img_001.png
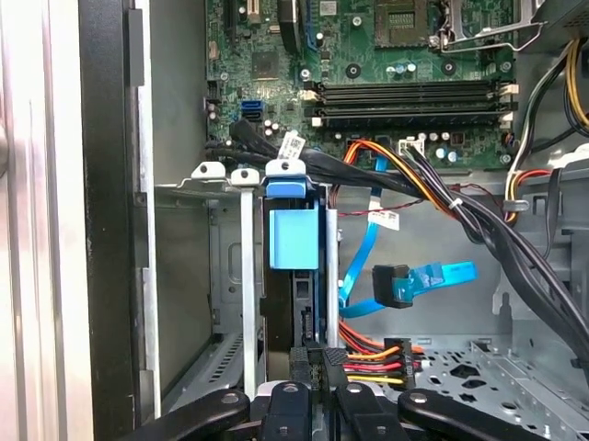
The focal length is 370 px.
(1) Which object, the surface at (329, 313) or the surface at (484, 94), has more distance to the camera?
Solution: The surface at (484, 94).
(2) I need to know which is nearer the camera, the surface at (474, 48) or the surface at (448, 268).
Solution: The surface at (448, 268).
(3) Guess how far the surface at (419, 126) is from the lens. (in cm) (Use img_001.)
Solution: 28.2 centimeters.
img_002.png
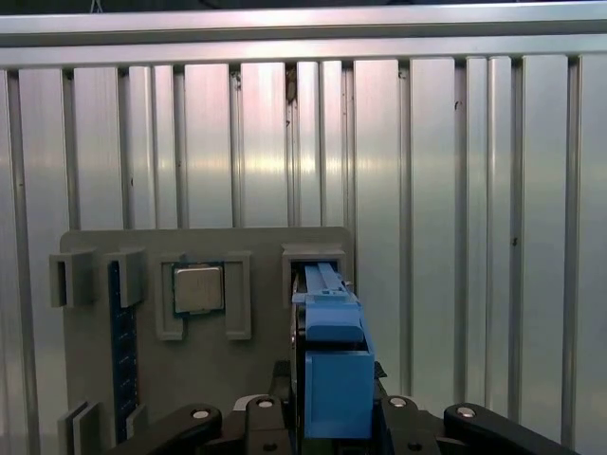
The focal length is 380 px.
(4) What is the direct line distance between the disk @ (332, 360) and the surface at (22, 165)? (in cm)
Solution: 28.1 centimeters.
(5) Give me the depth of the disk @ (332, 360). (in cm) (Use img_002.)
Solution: 11.4 centimeters.
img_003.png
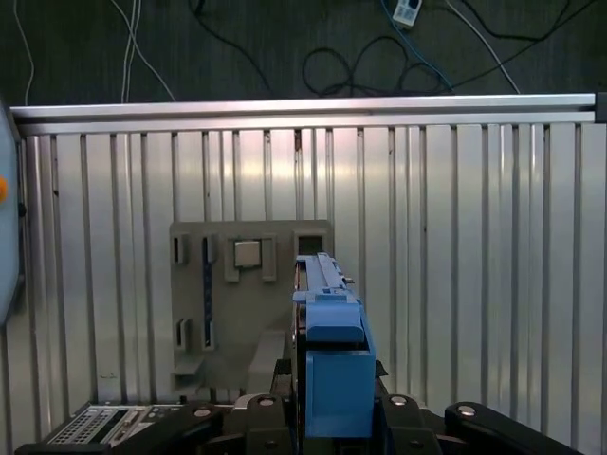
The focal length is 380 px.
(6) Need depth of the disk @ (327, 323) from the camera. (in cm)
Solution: 11.5 centimeters.
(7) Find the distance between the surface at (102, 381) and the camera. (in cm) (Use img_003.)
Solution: 49.8 centimeters.
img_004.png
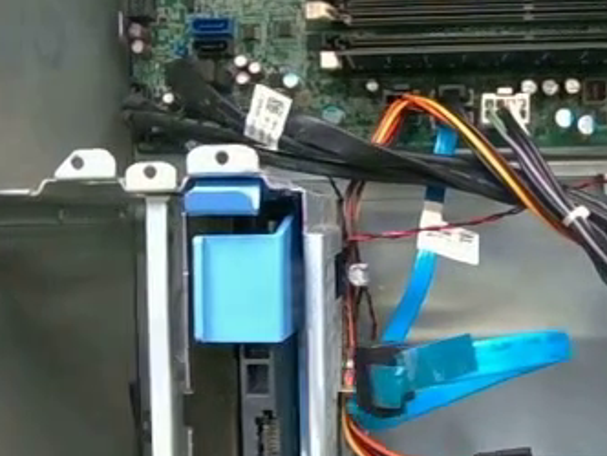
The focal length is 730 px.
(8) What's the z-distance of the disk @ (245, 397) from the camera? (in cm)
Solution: 18.3 centimeters.
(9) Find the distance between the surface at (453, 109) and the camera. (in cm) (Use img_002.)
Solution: 26.6 centimeters.
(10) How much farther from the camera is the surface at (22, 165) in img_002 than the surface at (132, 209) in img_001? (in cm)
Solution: 12.4 centimeters.
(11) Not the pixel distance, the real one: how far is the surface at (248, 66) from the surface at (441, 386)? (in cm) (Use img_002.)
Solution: 27.0 centimeters.
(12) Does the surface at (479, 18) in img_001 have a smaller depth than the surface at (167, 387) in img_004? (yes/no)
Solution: No.
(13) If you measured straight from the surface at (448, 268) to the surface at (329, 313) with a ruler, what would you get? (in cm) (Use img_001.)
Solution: 7.0 centimeters.
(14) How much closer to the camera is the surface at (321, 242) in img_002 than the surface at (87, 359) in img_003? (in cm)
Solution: 23.6 centimeters.
